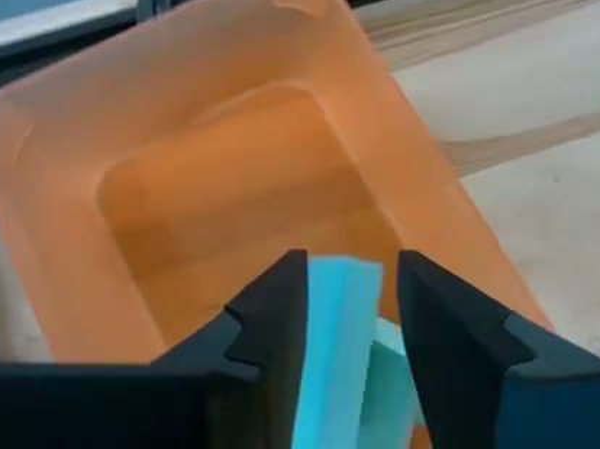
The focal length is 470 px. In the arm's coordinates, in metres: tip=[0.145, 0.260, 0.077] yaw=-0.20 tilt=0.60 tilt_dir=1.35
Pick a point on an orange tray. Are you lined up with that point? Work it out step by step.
Orange tray: pixel (39, 160)
Spot straight below the gripper: (338, 293)
Gap right in the picture ≈ -0.112 m
Gap up in the picture ≈ 0.047 m
Picture right, in the arm's axes = (cos(yaw), sin(yaw)) = (cos(-0.20), sin(-0.20)) = (0.980, -0.199)
Picture up, in the arm's axes = (-sin(yaw), cos(yaw)) = (0.199, 0.980)
Move = gap right · picture right + gap up · picture up = -0.112 · (0.980, -0.199) + 0.047 · (0.199, 0.980) = (-0.100, 0.068) m
Goal = tip + move = (0.145, 0.260) + (-0.100, 0.068) = (0.045, 0.328) m
Distance to move = √((-0.100)² + 0.068²) = 0.121 m
Lined up (within 0.02 m)? 0.121 ≥ 0.02, so no
